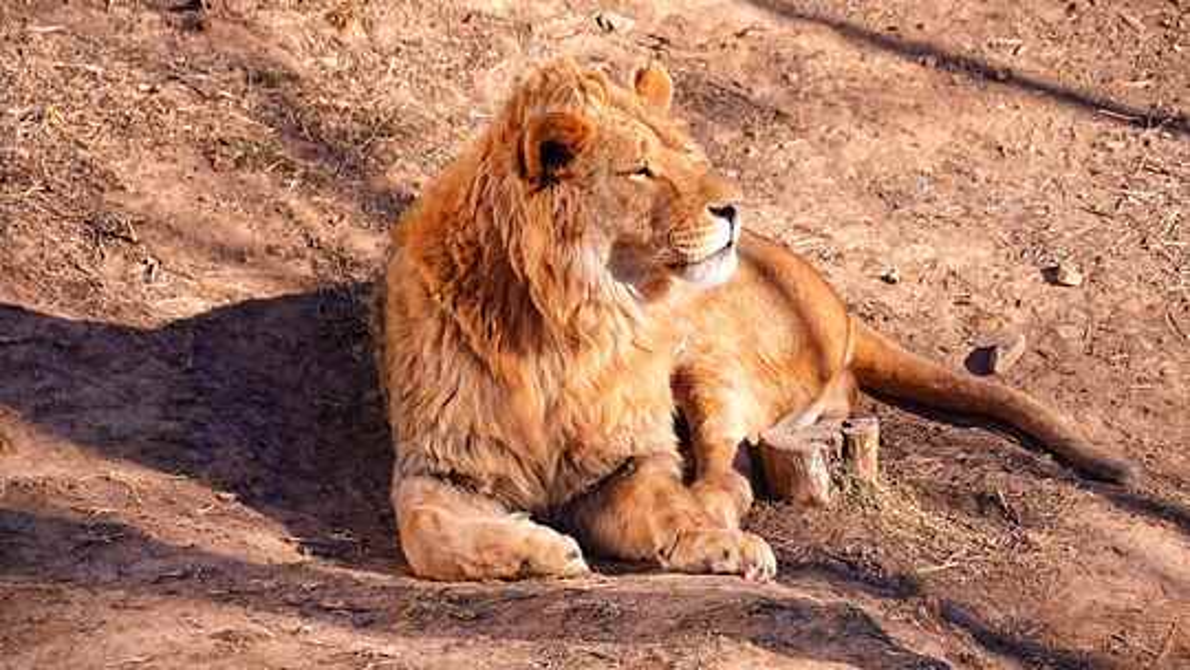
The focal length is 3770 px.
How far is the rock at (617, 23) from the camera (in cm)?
1798.4
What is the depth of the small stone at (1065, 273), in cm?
1587.5
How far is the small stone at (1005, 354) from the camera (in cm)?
1482.8
